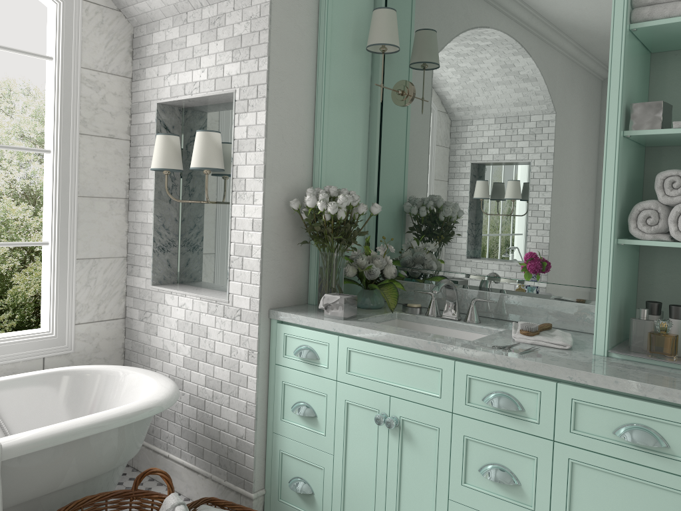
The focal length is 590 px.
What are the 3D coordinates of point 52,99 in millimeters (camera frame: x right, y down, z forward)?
(-1625, -739, 3321)

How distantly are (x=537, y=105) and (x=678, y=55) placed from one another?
616mm

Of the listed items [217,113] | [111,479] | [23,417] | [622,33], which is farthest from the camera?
[217,113]

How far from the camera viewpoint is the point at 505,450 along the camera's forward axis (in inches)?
87.7

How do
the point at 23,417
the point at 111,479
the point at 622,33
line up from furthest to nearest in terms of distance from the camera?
the point at 23,417
the point at 111,479
the point at 622,33

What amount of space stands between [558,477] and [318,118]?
80.1 inches

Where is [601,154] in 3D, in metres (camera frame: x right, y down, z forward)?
(1.19, -0.35, 2.68)

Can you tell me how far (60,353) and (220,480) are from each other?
3.89 ft

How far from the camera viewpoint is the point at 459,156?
3.13m

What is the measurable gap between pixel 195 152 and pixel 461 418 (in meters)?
1.86

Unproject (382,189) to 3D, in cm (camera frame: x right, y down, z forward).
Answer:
(24, -24, 345)

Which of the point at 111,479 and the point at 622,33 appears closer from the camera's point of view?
the point at 622,33

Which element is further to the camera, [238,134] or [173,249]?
[173,249]

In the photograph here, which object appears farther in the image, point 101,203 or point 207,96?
point 101,203

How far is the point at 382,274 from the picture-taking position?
3227 mm

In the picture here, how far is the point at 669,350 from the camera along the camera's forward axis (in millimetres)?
11720

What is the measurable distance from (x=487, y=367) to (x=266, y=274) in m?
1.22

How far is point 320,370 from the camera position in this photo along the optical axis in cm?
280

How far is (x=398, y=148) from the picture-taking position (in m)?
3.38

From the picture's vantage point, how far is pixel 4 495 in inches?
87.8

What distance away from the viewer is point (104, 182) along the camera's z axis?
11.7 ft

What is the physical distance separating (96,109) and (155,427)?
1923 millimetres

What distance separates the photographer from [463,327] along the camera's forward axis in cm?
286
